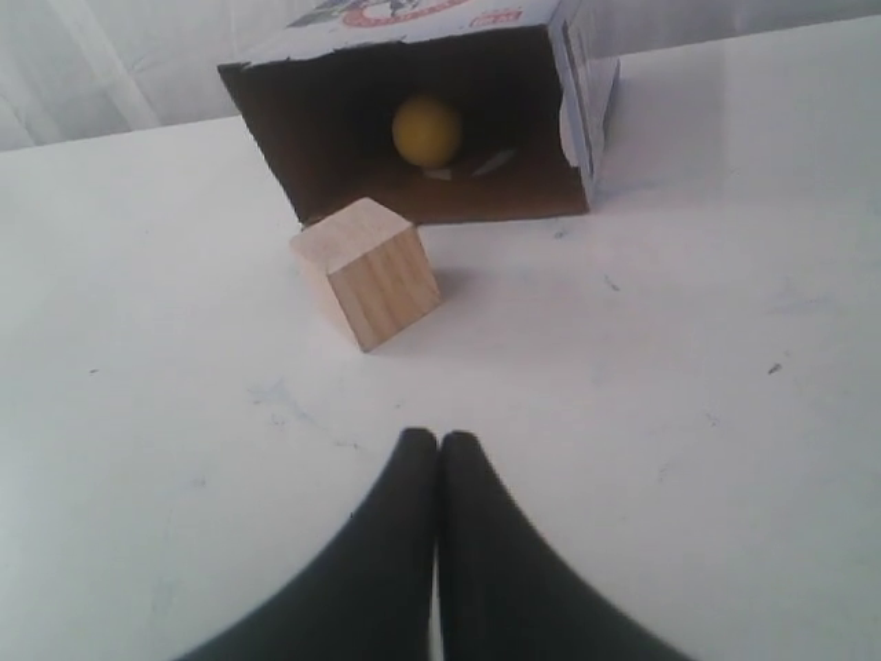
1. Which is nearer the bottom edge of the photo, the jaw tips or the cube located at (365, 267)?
the jaw tips
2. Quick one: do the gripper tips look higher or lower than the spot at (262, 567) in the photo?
higher
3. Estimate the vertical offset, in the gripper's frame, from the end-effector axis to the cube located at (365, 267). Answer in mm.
down by 43 mm
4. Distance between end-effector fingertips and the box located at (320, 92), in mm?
about 409 mm
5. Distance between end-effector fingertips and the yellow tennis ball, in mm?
about 439 mm
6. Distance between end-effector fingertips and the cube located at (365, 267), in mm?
about 268 mm
